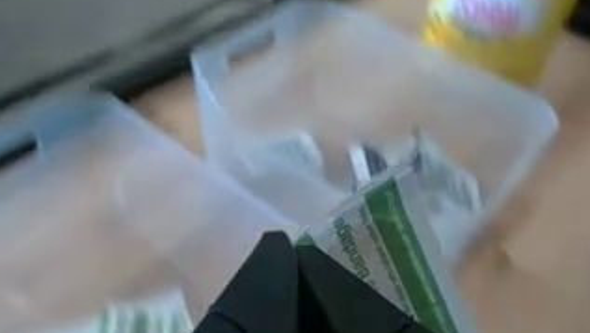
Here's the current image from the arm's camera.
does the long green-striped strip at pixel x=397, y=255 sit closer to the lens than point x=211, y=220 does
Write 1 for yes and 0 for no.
1
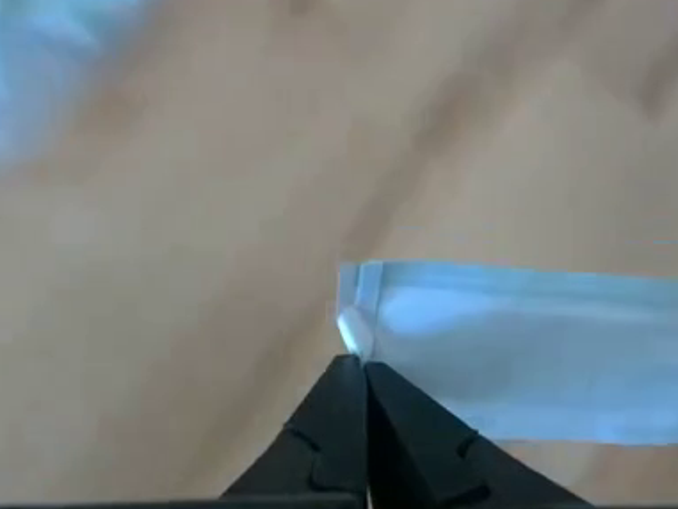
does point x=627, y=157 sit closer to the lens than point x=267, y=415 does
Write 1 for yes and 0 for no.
0
